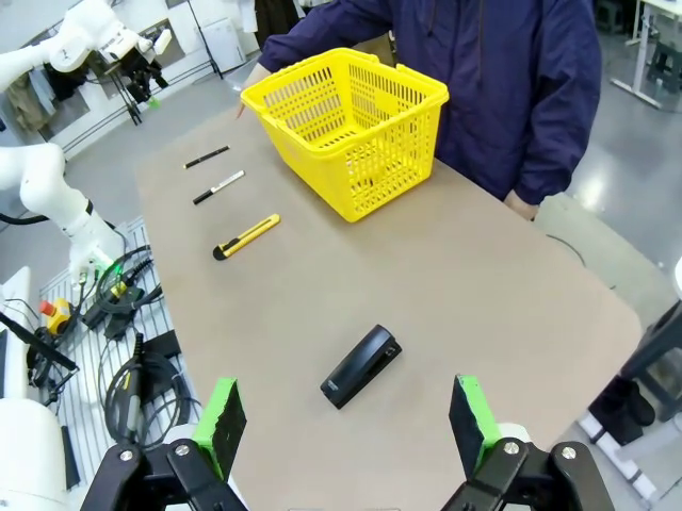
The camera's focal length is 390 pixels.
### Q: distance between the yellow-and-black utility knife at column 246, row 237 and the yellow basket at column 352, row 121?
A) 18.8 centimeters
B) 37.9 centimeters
B

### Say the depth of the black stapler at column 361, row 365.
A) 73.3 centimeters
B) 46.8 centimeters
B

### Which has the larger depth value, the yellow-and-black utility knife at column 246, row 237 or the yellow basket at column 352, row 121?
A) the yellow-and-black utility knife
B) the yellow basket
B

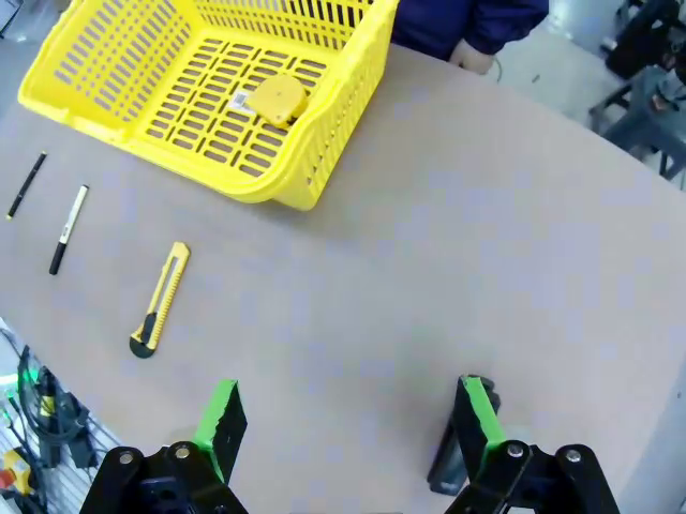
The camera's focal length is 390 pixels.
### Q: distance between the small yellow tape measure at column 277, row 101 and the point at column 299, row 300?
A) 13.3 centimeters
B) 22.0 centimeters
B

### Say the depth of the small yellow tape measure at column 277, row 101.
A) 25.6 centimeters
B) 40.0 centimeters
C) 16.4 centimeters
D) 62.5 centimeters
B

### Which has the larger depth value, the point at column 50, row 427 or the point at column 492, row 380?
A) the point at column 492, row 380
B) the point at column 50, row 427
B

